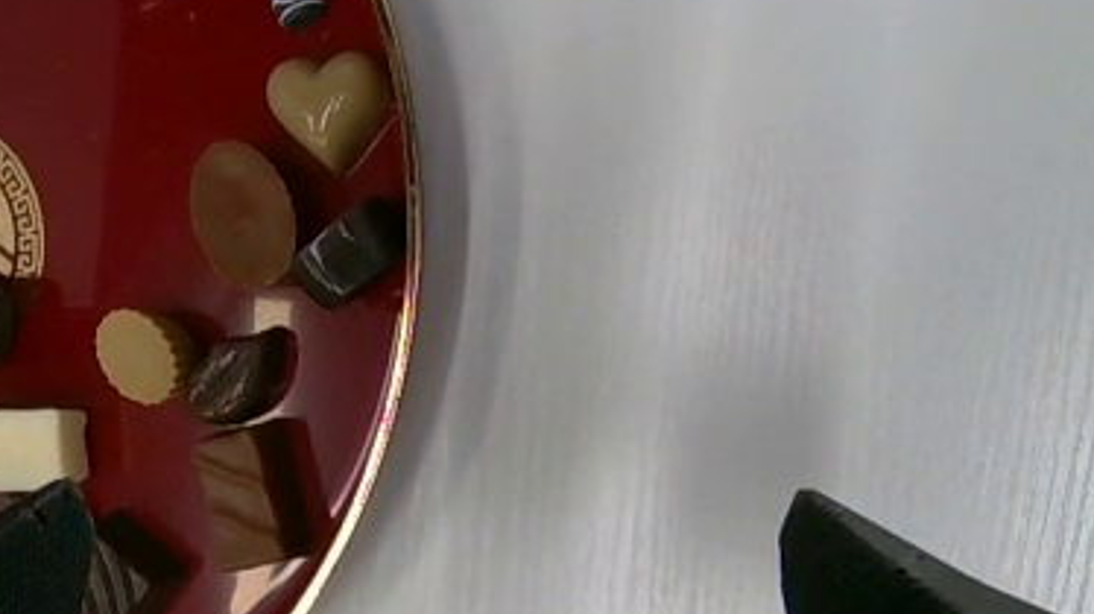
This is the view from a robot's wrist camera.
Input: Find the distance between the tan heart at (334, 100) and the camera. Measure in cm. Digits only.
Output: 26.6
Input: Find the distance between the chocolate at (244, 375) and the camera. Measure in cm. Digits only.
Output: 27.6
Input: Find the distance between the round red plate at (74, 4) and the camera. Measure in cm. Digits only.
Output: 29.9
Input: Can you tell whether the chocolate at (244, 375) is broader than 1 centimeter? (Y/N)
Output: Y
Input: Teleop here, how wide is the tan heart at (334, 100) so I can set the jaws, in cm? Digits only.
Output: 2.7
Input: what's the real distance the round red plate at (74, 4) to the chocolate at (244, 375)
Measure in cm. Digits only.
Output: 11.2
